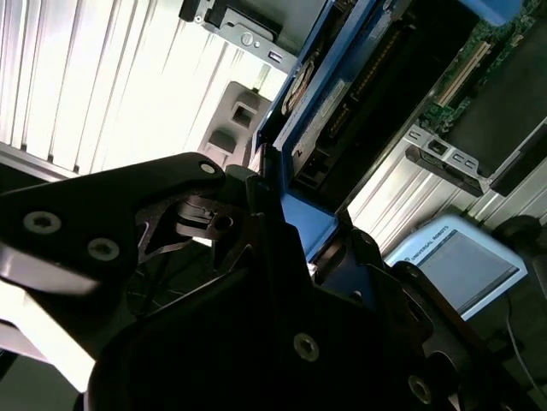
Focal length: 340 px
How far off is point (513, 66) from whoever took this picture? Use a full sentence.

Point (513, 66) has a depth from the camera of 16.1 inches.

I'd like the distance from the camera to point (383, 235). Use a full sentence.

From the viewpoint of this photo, point (383, 235) is 23.3 inches away.

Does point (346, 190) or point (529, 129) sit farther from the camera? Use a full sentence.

Depth comparison of point (346, 190) and point (529, 129): the farther is point (529, 129).

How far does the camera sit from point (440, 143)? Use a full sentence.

The camera is separated from point (440, 143) by 12.7 inches.

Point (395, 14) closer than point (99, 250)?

Nope

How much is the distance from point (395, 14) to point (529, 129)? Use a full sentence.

The real-world distance between point (395, 14) and point (529, 129) is approximately 11.8 inches.

